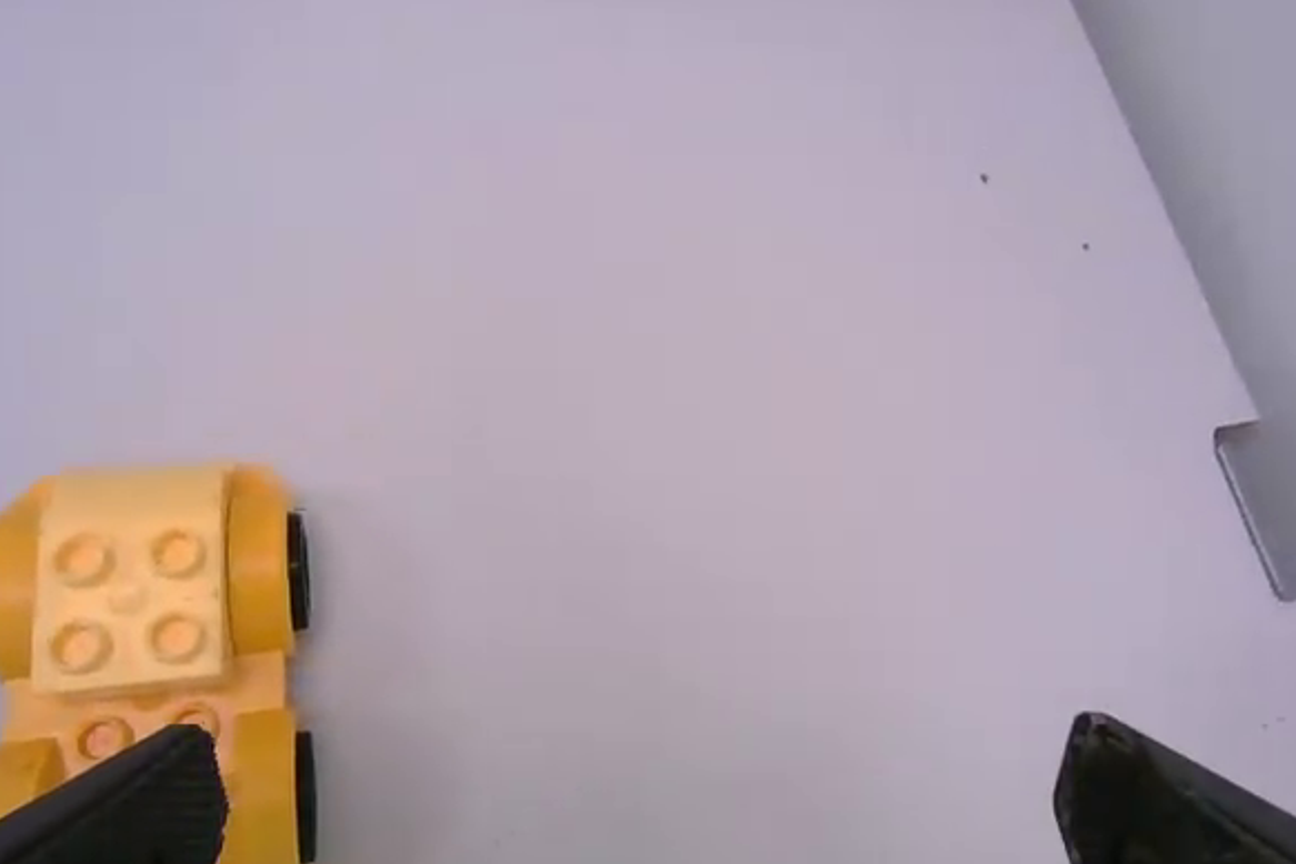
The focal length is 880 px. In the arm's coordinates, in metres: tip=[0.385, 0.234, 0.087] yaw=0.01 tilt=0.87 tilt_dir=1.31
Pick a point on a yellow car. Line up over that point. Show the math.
Yellow car: pixel (132, 576)
Going straight down, the gripper lands at: (479, 784)
Error right in the picture ≈ -0.074 m
Error up in the picture ≈ 0.037 m
Picture right, in the arm's axes = (cos(yaw), sin(yaw)) = (cos(0.01), sin(0.01)) = (1.000, 0.010)
Picture up, in the arm's axes = (-sin(yaw), cos(yaw)) = (-0.010, 1.000)
Move = error right × picture right + error up × picture up = -0.074 × (1.000, 0.010) + 0.037 × (-0.010, 1.000) = (-0.074, 0.036) m
New position = tip + move = (0.385, 0.234) + (-0.074, 0.036) = (0.311, 0.270) m
Distance to move = √((-0.074)² + 0.036²) = 0.082 m
Lined up to begin with (within 0.02 m)? 0.082 ≥ 0.02, so no
